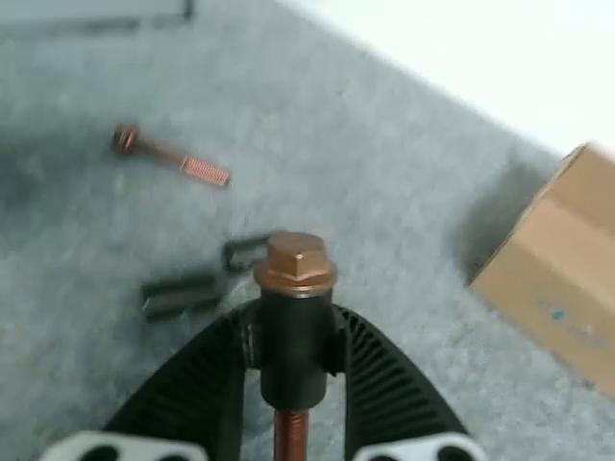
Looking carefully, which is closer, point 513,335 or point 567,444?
point 567,444

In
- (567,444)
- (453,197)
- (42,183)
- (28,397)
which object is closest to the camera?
(28,397)

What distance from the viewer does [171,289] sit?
8.06 inches

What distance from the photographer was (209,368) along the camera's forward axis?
94 mm

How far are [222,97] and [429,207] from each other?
180 mm

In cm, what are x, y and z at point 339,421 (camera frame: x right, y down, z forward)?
(1.0, 8.4, 19.3)

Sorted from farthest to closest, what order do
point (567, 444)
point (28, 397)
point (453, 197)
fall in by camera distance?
point (453, 197) > point (567, 444) > point (28, 397)

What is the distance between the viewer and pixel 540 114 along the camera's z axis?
1.333 ft

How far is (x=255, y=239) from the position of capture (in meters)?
0.237

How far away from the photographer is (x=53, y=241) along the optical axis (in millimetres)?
218

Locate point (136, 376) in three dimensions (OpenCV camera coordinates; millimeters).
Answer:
(-77, 62, 185)

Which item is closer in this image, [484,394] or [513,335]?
[484,394]

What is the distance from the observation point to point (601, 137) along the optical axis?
389 mm

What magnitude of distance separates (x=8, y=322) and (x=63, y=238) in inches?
1.94

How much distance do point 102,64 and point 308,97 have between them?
162mm

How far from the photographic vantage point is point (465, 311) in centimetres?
25.4

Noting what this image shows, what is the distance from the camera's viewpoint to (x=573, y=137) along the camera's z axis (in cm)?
40.2

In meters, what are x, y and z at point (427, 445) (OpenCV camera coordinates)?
(0.019, 0.036, 0.074)

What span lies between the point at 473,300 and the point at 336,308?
6.51 inches

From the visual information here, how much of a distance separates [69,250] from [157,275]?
1.75 inches

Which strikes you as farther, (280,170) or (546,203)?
(546,203)

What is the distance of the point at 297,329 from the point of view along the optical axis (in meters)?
0.108

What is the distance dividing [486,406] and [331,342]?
14.1cm
